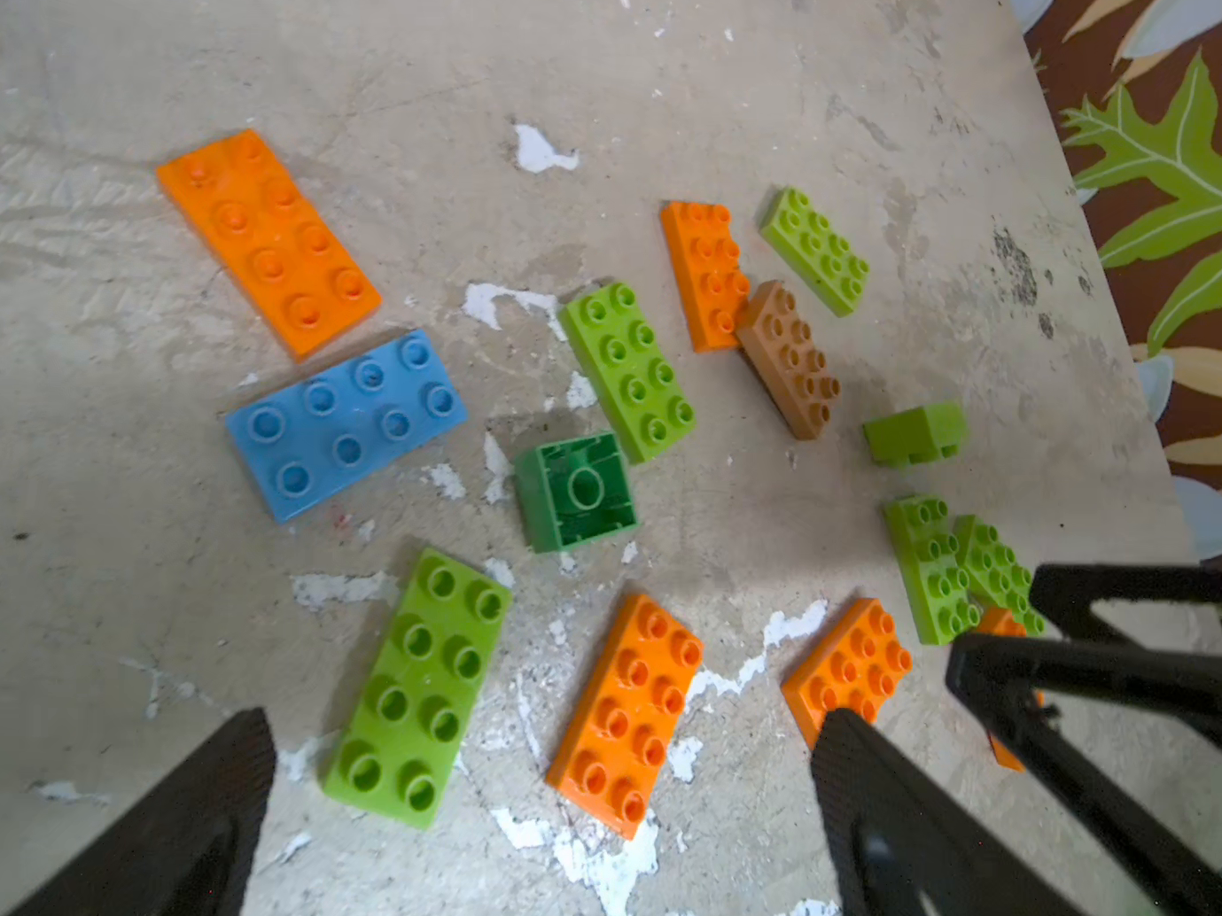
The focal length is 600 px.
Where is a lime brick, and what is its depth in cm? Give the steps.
Position in the image: (416, 686)
Edges: (371, 670), (474, 706)
Size in pixels = sqrt((474 - 371)^2 + (706 - 670)^2) = 109 px
Real size: about 3.2 cm
Depth = focal length * real size / size in pixels = 600 * 3.2 / 109 = 17.6 cm
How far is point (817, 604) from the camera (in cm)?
25.9
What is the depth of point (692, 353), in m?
0.26
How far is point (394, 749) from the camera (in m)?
0.16
